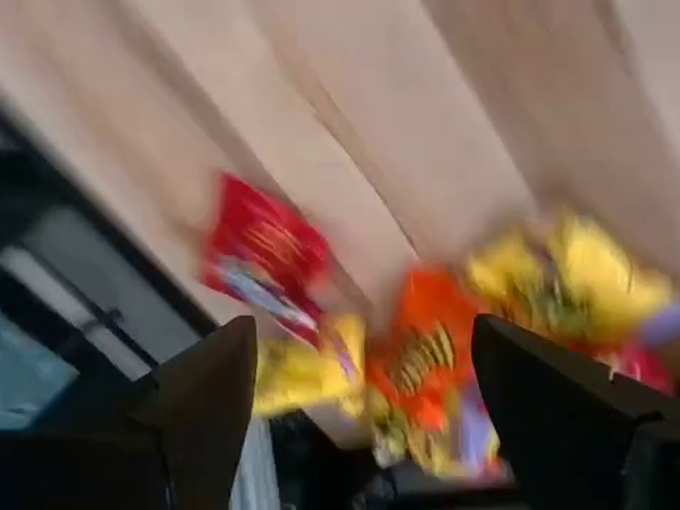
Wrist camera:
Is the point at (342, 356) less than 330 millimetres out from the lens?
Yep
Is the point at (6, 54) less than 100 millimetres out from the lens?
Nope
Is the point at (550, 346) less than 40 millimetres out from the lens?
Nope
Is the point at (672, 105) less than 300 millimetres out from the lens?
Yep
